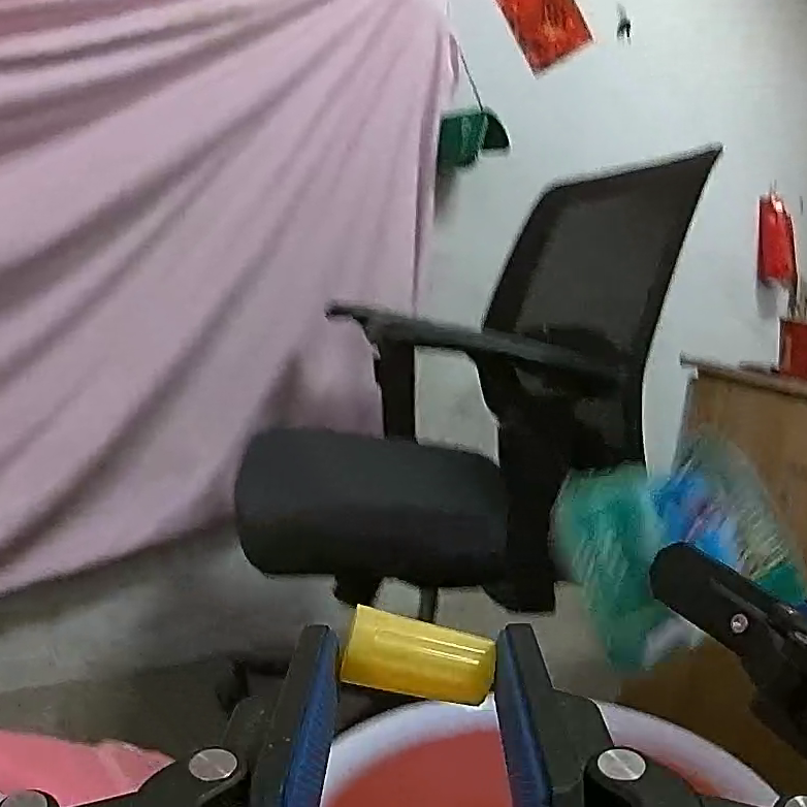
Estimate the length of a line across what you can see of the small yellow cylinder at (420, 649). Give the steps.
Actual span ~ 1.5 cm
Edge pixels: (409, 696), (428, 622)
Apparent span = sqrt((428 - 409)**2 + (696 - 622)**2) = 76 px
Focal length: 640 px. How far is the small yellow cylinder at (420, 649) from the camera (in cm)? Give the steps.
Depth = focal length * actual span / apparent span = 640 * 1.5 / 76 = 12.6 cm
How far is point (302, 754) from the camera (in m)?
0.081
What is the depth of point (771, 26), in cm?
206.6
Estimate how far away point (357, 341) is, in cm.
113.4
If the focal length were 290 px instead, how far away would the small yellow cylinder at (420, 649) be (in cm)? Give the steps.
Depth = focal length * actual span / apparent span = 290 * 1.5 / 76 = 5.7 cm
